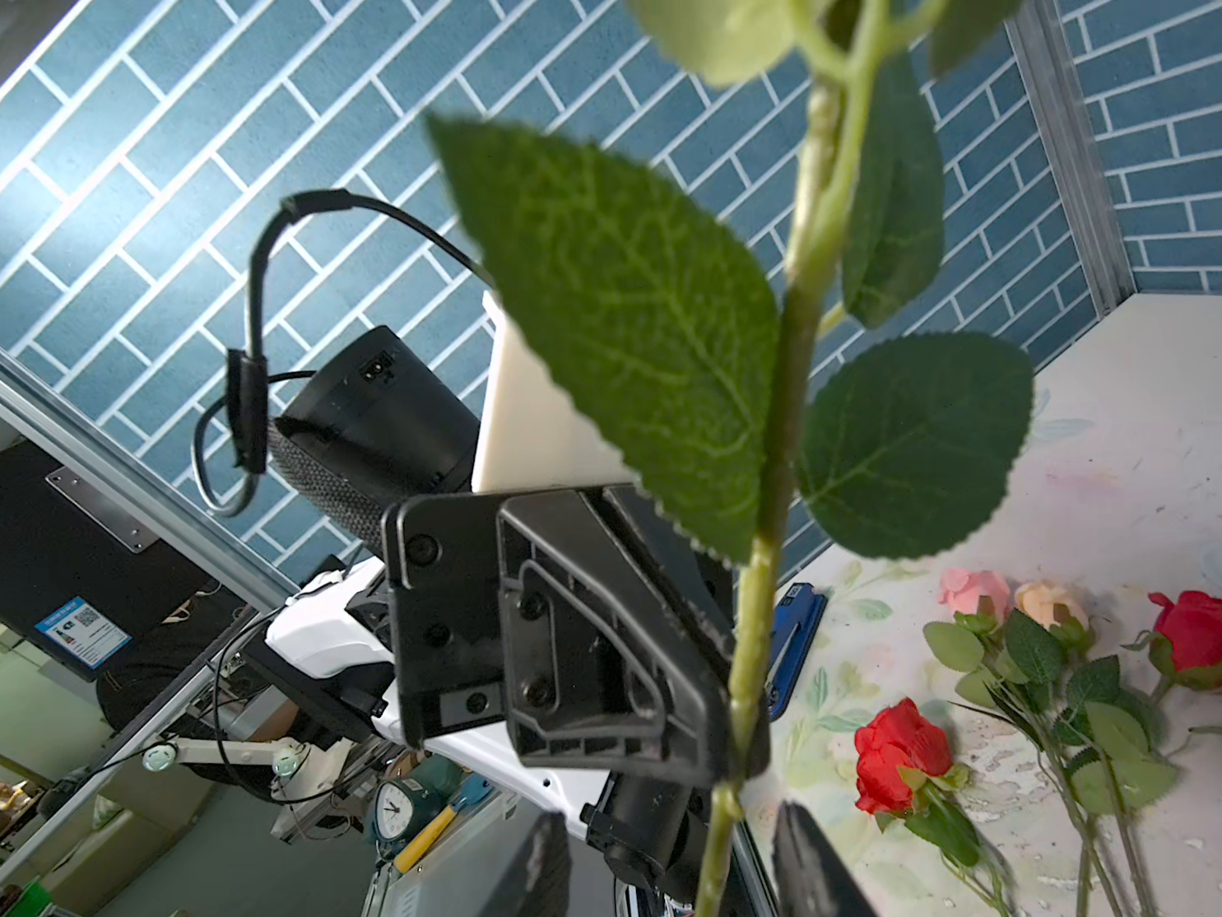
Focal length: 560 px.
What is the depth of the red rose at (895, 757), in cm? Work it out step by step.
Real span ≈ 7.6 cm
Endpoints: (860, 794), (930, 722)
Apparent span = √((930 - 860)² + (794 - 722)²) = 100 px
Distance = focal length × real span / apparent span = 560 × 7.6 / 100 = 42.6 cm
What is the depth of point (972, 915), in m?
0.373
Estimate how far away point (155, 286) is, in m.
0.533
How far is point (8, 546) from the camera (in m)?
0.588
